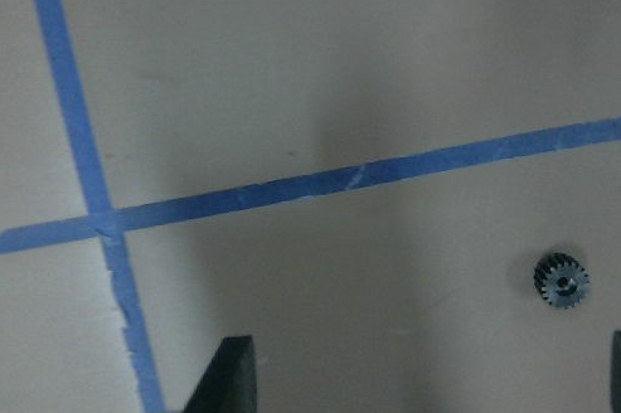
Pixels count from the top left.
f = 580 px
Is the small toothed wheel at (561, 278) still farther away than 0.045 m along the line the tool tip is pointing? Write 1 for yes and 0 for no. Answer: 1
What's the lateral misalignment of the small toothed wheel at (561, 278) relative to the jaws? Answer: For the small toothed wheel at (561, 278): 2.5 in right.
